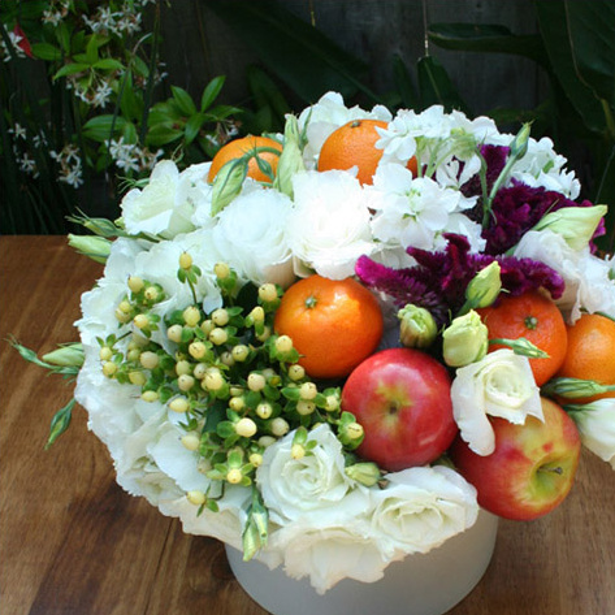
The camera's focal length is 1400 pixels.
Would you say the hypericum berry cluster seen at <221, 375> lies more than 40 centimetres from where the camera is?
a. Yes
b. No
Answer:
a. Yes
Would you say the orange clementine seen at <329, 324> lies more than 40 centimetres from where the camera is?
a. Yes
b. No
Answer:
a. Yes
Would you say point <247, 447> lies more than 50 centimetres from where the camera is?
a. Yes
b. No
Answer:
a. Yes
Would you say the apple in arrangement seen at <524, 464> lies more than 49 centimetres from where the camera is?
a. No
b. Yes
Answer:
b. Yes
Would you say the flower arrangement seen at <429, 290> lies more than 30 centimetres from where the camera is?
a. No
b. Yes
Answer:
b. Yes
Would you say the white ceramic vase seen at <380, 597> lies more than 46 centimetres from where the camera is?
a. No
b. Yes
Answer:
b. Yes
